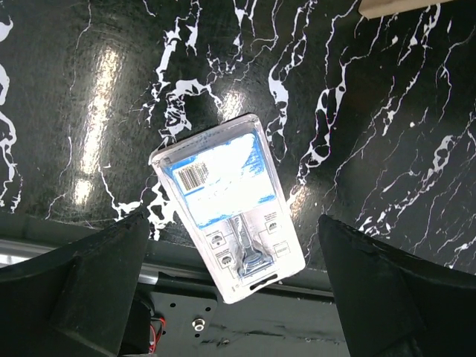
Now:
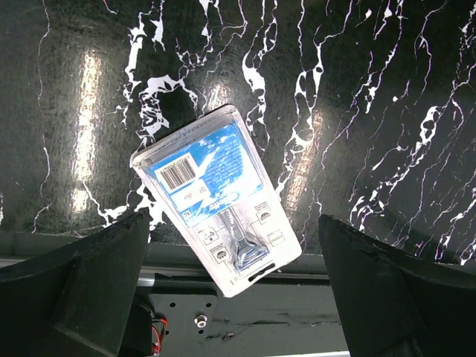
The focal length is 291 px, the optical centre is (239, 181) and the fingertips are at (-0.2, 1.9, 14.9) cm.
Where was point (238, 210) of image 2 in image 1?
[248, 217]
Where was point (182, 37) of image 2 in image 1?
[214, 44]
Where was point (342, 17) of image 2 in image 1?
[369, 41]
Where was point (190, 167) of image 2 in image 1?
[207, 171]
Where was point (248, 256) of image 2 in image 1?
[252, 265]
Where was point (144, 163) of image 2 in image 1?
[163, 162]
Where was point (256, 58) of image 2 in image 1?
[282, 71]
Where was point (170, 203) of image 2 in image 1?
[183, 203]
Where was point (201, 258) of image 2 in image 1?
[207, 261]
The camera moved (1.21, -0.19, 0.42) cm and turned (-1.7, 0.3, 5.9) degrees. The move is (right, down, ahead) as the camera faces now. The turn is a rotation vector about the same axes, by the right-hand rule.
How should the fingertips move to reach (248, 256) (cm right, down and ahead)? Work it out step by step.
Same point in image 1: (252, 265)
Lens distortion: small, but there's too little parallax to triangulate reliably
Depth by eye ~ 30.6 cm
Right of the camera = (x - centre x) * depth / focal length = (248 - 239) * 30.6 / 291 = 0.9 cm
Down from the camera = (y - centre y) * depth / focal length = (256 - 181) * 30.6 / 291 = 7.9 cm
From the fingertips = (right, down, depth) - fingertips = (0.9, 7.9, 30.6) - (-0.2, 1.9, 14.9) = (1.1, 6.0, 15.7) cm
If I closed now, would that point be between the fingertips? no
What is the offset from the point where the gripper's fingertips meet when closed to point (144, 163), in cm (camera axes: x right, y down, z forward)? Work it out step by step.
Same point in image 1: (163, 162)
Lens distortion: small
With the camera's turn undone = (163, 162) rotated by (1.7, -0.3, -5.9) degrees = (159, 161)
Disparity in x = 159 - 144 = 15 px
Pixels from centre = 159 - 239 = -80 px
Depth = (focal length * move right - pixels from centre * move ahead) / disparity = (291 * 1.21 - (-80) * 0.42) / 15 = (352.11 - (-33.6)) / 15 = 385.71 / 15 = 25.7 cm
Right of the camera = (x - centre x) * depth / focal length = (144 - 239) * 25.7 / 291 = -8.4 cm
Down from the camera = (y - centre y) * depth / focal length = (163 - 181) * 25.7 / 291 = -1.6 cm
From the fingertips = (right, down, depth) - fingertips = (-8.4, -1.6, 25.7) - (-0.2, 1.9, 14.9) = (-8.2, -3.5, 10.8) cm
If I closed now, would that point be between the fingertips? no
